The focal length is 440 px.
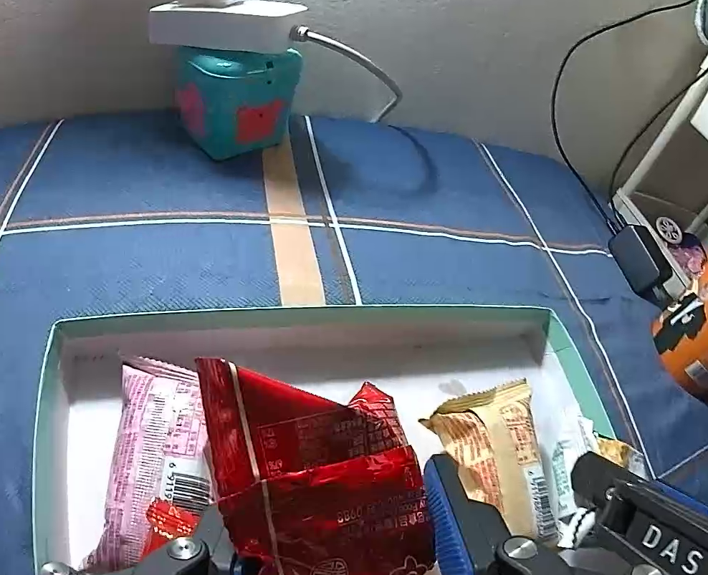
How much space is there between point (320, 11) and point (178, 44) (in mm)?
128

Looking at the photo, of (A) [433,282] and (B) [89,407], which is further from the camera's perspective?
(A) [433,282]

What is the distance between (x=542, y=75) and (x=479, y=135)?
0.108 meters

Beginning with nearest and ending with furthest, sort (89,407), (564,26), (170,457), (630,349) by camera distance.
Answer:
(170,457), (89,407), (630,349), (564,26)

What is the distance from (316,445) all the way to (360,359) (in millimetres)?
148

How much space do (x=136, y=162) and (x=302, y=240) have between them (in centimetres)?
15.1

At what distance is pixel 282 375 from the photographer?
0.222m

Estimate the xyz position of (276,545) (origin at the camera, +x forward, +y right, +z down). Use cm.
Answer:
(8.1, -1.6, 5.4)

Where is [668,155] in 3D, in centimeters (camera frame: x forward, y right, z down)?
(56.7, 50.8, -23.7)

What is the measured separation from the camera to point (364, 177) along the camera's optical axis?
36.6 centimetres

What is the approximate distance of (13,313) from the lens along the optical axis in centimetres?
20.0

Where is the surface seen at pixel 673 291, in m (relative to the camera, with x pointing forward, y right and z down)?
(0.392, 0.346, -0.010)

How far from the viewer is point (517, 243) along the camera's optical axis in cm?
37.0

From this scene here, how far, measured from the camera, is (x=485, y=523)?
0.267ft

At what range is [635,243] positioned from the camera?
1.291 ft

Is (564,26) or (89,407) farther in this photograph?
(564,26)

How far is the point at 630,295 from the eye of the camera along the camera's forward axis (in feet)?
1.266

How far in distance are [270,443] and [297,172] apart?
0.940ft

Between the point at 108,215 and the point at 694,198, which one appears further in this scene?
the point at 694,198

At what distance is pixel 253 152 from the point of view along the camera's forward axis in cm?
35.0

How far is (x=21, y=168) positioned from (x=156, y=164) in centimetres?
12.0

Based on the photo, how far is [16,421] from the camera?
0.164 meters

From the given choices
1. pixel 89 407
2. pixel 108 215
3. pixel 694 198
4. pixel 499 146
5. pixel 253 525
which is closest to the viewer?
pixel 253 525
